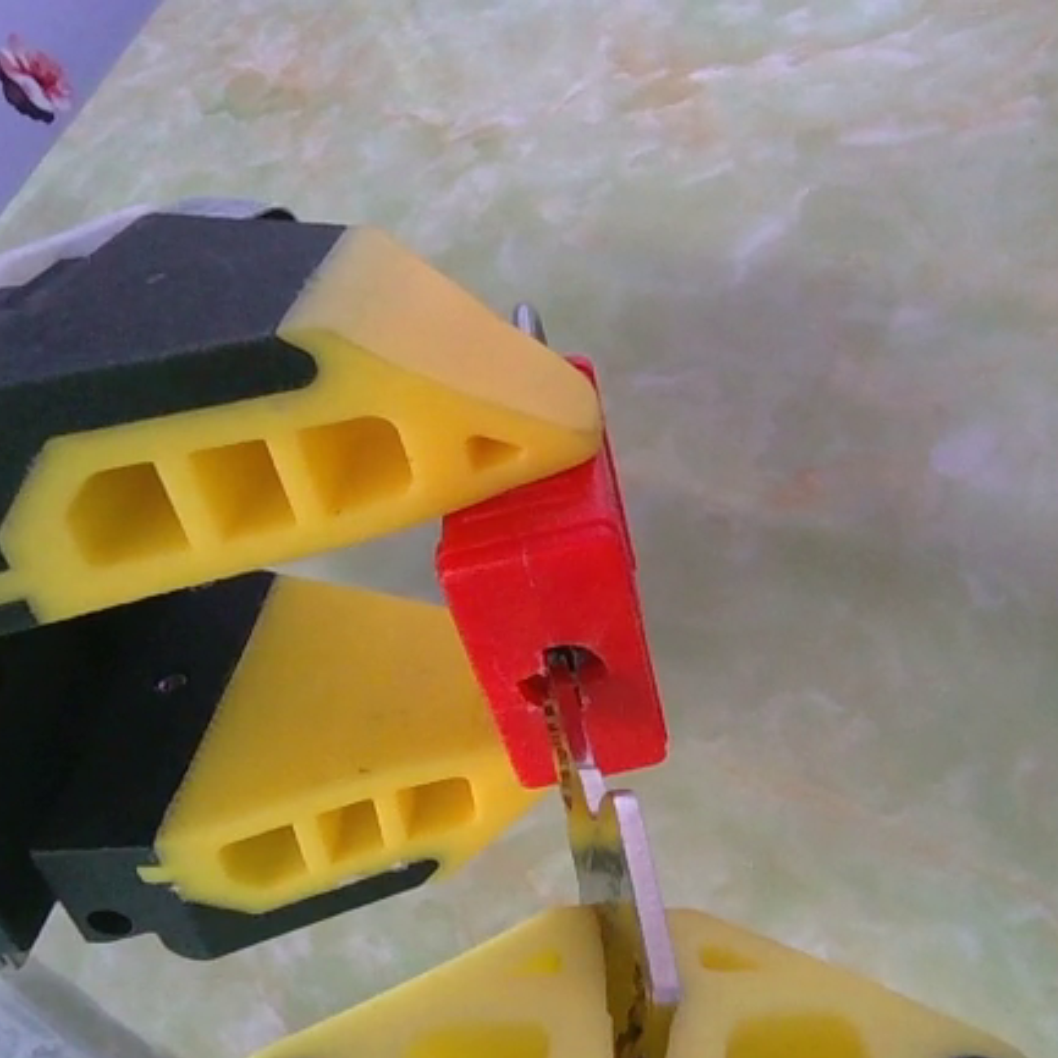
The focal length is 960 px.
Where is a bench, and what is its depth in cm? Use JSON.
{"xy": [998, 367], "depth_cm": 24.2}
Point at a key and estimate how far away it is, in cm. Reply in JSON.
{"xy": [619, 856], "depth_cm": 8.2}
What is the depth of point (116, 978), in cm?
26.1
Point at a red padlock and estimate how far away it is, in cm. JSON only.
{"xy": [548, 602], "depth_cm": 10.6}
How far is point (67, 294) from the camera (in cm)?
10.2
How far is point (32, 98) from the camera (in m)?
0.546
